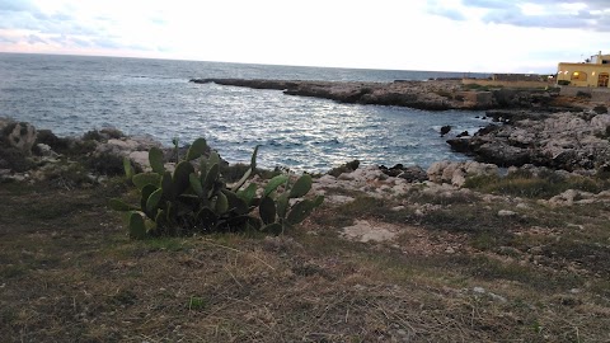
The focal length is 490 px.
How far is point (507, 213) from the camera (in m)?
8.87
